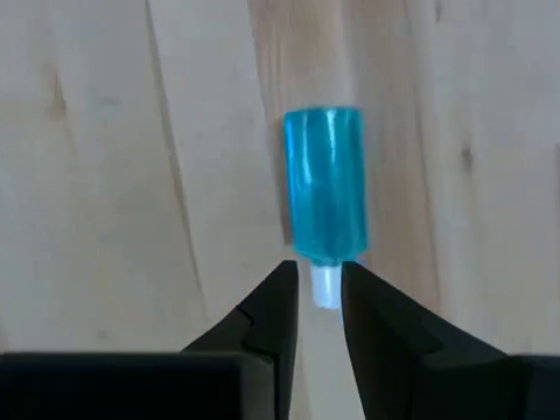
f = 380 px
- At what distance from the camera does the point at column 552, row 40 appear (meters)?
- approx. 0.196 m
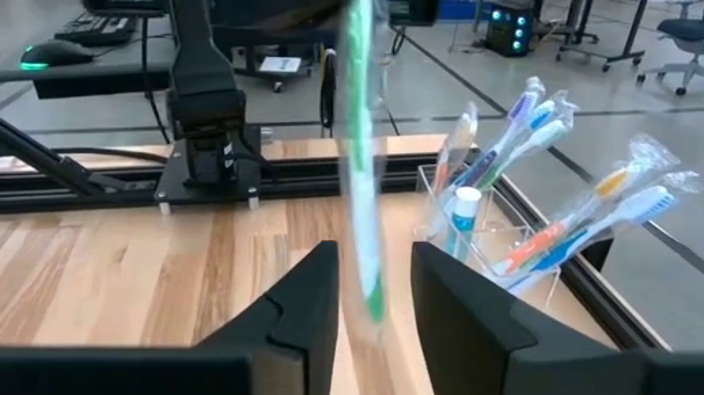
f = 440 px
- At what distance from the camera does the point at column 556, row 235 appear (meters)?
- approx. 0.335 m
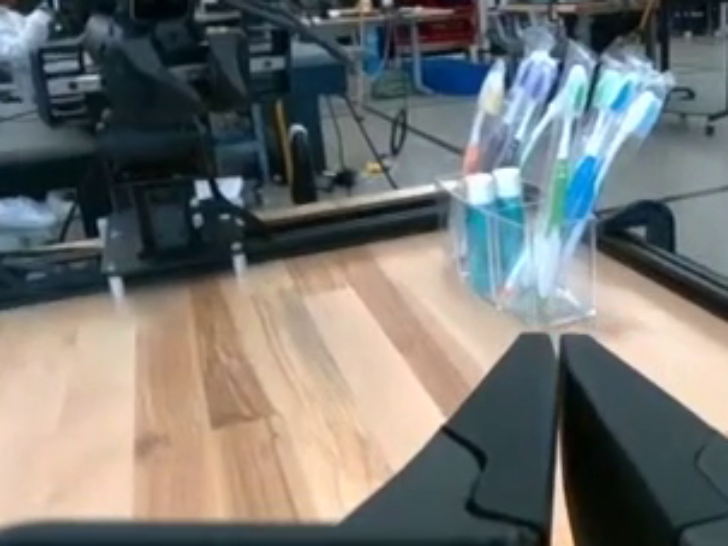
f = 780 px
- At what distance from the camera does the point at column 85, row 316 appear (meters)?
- approx. 0.694 m
